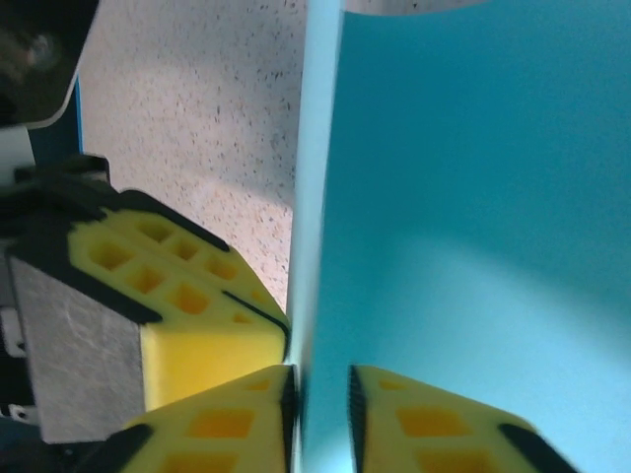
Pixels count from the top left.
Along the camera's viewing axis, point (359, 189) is 140 millimetres out.
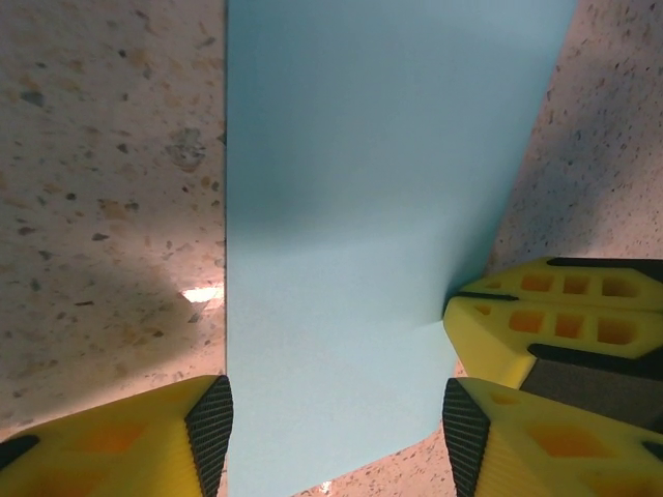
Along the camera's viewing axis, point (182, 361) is 102 millimetres out.
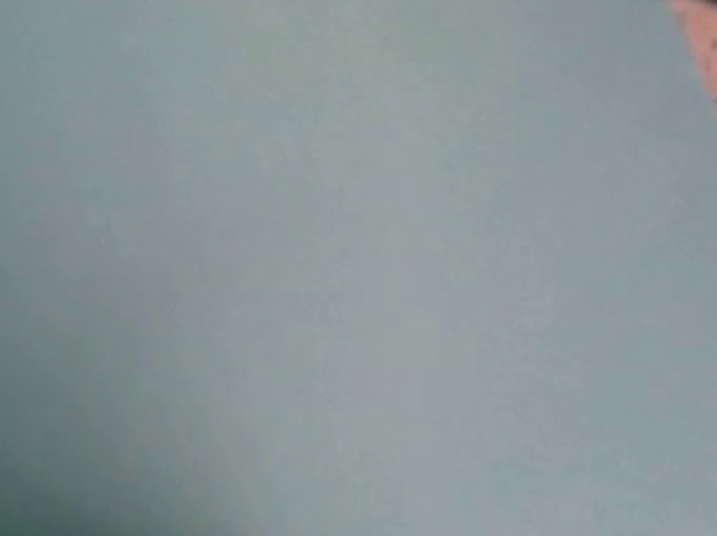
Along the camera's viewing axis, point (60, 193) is 71 millimetres out.
